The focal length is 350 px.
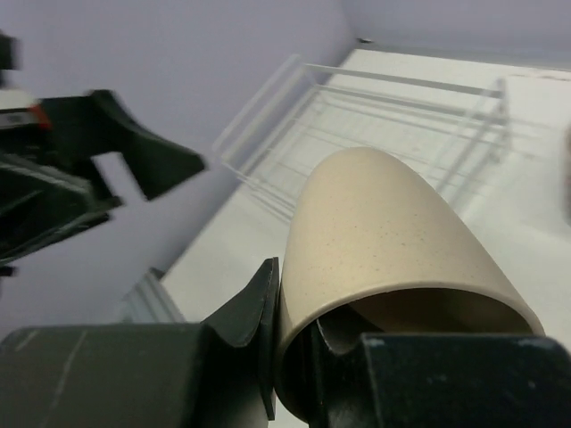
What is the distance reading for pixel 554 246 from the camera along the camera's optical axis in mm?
415

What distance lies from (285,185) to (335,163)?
0.555 metres

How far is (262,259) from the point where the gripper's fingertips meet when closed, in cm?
49.5

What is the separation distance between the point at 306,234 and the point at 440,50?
28.36 inches

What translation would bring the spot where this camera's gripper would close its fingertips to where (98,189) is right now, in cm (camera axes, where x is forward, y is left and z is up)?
(13.2, 15.6, 4.2)

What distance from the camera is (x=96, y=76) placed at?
56.7 centimetres

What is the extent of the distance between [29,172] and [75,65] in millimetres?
473

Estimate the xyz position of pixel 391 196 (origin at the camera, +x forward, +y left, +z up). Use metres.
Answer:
(0.116, -0.032, 0.008)

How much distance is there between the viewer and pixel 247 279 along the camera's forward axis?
632mm

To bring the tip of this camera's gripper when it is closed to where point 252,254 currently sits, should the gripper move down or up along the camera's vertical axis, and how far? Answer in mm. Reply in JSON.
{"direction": "down", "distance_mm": 48}

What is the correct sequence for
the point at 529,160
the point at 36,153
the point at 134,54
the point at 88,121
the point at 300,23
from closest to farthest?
the point at 36,153 < the point at 88,121 < the point at 529,160 < the point at 134,54 < the point at 300,23

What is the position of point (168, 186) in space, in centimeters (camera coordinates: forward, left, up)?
(27.2, 9.7, 2.5)

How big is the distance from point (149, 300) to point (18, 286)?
0.748 ft

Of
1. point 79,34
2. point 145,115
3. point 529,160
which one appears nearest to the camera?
point 529,160

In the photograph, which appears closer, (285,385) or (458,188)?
(285,385)

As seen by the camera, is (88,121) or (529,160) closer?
(88,121)

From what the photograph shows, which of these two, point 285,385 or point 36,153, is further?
point 36,153

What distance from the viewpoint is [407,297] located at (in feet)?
0.467

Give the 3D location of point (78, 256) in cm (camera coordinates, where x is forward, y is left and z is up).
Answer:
(67.1, 41.2, -7.1)

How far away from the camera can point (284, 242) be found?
24.90 inches

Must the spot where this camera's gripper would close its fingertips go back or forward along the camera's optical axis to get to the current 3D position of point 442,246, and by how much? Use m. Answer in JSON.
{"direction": "back", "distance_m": 0.057}

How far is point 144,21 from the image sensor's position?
575 millimetres

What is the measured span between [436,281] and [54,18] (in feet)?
2.130

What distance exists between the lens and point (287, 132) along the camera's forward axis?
2.586ft

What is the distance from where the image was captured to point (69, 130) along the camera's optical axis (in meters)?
0.261

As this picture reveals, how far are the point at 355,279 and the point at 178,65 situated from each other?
26.23 inches

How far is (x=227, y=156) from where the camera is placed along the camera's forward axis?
76.1 cm
